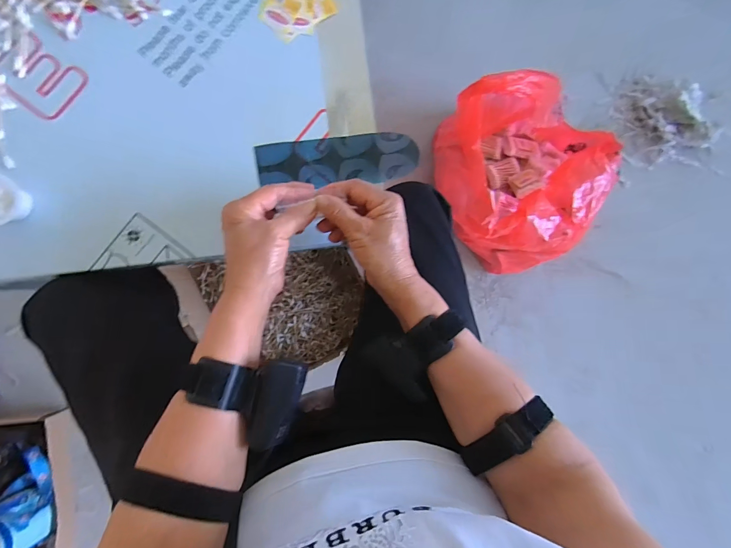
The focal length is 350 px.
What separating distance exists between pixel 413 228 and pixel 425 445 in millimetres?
275

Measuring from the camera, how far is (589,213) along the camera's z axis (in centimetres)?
68.9

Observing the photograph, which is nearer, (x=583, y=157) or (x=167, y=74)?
(x=167, y=74)

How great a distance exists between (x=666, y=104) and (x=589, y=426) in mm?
930

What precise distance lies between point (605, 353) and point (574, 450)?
89.6 cm

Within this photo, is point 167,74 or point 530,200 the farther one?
point 530,200

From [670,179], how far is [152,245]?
1.12m

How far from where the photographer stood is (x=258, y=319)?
12.36 inches

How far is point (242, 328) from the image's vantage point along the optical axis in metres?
0.30

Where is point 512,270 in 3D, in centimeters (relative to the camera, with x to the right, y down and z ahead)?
(36.4, -0.9, 88.0)

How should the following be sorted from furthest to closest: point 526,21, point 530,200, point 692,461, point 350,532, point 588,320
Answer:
point 526,21 → point 588,320 → point 692,461 → point 530,200 → point 350,532

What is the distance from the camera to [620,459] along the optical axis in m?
1.01

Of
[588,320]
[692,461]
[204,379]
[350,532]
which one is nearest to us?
[350,532]

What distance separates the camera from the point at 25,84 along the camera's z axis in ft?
1.31

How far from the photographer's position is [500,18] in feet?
4.64

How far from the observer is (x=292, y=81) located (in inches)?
16.65

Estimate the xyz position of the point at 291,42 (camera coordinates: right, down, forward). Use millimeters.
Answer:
(-89, -278, 424)

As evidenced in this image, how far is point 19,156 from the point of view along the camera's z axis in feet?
1.31

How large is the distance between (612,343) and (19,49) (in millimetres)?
1281

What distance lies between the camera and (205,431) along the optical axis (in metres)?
0.27

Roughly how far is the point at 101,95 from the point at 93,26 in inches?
3.12

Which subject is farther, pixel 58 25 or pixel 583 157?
pixel 583 157

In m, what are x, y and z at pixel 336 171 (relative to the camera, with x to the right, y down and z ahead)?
(-0.035, -0.123, 0.424)
